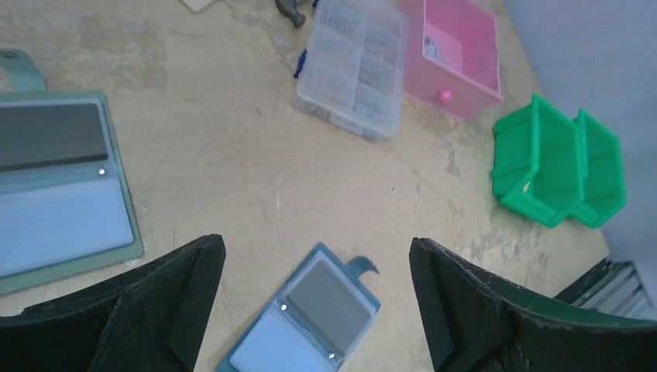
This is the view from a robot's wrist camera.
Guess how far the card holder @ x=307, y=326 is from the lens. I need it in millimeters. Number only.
331
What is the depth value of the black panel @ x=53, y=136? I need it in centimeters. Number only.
27.5
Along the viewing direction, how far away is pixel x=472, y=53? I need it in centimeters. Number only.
56.4
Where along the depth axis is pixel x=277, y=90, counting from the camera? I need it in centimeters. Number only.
40.2
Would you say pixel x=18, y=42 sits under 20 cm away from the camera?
no
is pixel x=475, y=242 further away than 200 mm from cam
yes
